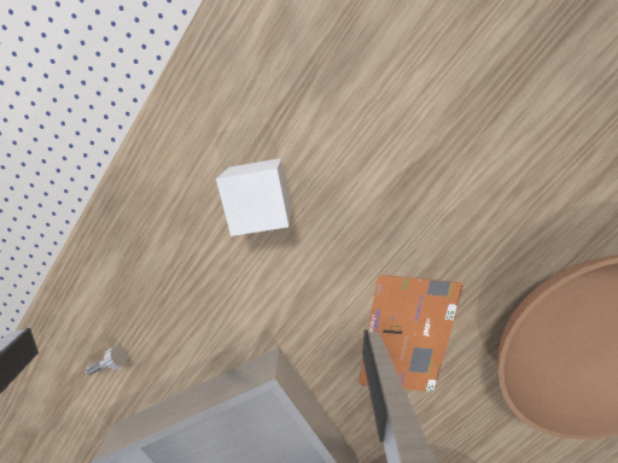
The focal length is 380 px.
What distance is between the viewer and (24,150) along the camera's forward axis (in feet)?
2.721

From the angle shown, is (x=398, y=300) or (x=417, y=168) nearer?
(x=417, y=168)

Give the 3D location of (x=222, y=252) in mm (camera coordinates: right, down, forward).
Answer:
(-52, 13, 227)

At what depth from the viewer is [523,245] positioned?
0.225 metres

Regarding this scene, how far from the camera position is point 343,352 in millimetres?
252

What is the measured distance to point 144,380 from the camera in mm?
261

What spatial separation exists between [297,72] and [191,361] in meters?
0.195

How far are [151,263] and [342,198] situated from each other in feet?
0.402

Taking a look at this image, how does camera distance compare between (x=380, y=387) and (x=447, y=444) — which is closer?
(x=380, y=387)

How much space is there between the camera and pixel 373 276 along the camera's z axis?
9.15 inches

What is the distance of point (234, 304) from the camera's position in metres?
0.240

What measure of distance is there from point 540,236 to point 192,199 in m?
0.205

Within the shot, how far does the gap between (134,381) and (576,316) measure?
0.296 metres

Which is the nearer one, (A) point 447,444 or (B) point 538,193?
(B) point 538,193

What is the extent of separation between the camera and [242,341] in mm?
250

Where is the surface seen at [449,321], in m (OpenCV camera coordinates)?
(0.091, 0.058, 0.243)

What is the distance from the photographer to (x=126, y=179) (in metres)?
0.212
